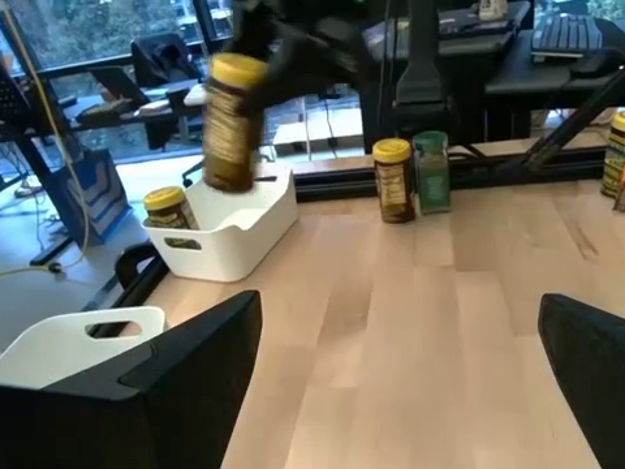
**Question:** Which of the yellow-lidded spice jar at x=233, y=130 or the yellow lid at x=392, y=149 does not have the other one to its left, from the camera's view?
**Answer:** The yellow-lidded spice jar

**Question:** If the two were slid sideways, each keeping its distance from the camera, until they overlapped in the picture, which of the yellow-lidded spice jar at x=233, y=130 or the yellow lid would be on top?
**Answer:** The yellow-lidded spice jar

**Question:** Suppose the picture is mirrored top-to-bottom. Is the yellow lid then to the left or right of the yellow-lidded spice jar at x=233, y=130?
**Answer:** Right

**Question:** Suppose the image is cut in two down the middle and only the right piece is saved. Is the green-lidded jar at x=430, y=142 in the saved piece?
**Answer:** Yes

